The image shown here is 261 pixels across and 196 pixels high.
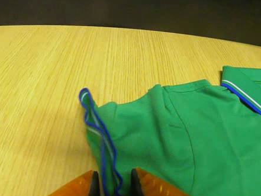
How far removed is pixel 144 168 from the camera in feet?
0.44

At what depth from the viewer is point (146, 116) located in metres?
0.16

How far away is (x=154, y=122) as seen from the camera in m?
0.16

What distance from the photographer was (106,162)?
0.13 metres

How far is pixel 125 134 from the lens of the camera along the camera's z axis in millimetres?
151

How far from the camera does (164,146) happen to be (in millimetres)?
146

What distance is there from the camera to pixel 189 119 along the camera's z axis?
169 millimetres

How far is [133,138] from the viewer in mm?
149

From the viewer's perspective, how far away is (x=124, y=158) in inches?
5.47
